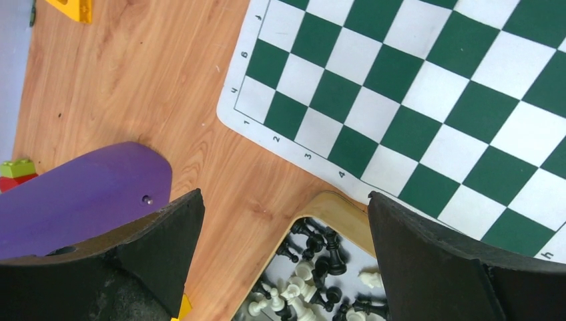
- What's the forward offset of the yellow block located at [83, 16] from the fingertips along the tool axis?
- 27.8 centimeters
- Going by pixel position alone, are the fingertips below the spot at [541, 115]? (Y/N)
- Y
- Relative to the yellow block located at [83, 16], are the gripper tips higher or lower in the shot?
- lower
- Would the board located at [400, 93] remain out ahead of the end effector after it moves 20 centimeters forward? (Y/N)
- N
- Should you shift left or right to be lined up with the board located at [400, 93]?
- right
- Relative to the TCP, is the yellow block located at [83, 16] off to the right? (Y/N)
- N
